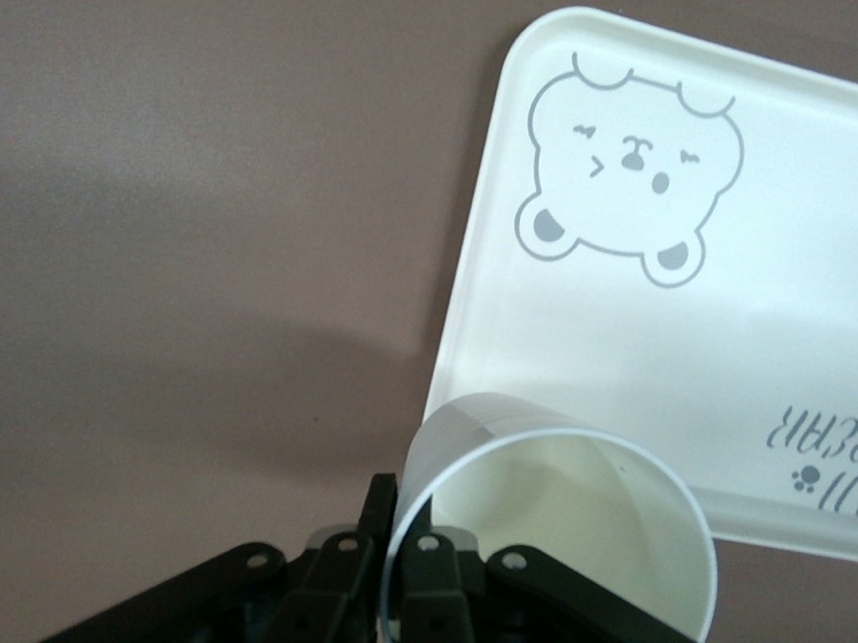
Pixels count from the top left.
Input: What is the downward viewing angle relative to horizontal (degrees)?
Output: 80
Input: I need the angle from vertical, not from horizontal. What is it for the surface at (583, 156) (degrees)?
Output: 89
